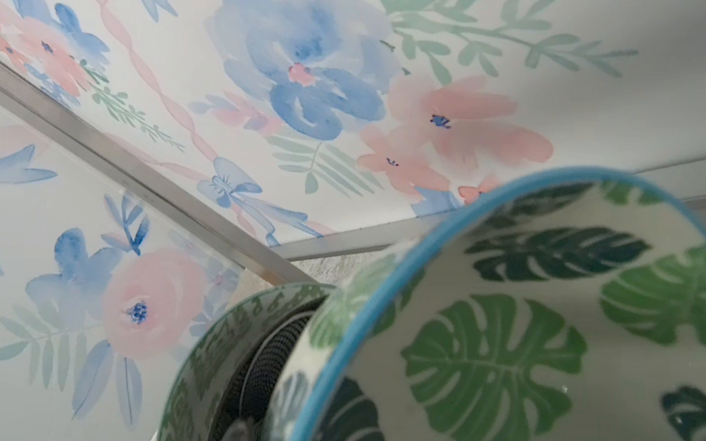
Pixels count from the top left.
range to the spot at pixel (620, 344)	136 mm
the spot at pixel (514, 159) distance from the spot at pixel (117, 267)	526 mm
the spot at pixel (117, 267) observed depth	639 mm
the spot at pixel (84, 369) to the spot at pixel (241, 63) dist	451 mm
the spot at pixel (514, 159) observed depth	329 mm
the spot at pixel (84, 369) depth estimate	604 mm
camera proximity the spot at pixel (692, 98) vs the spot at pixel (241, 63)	the spot at pixel (692, 98)
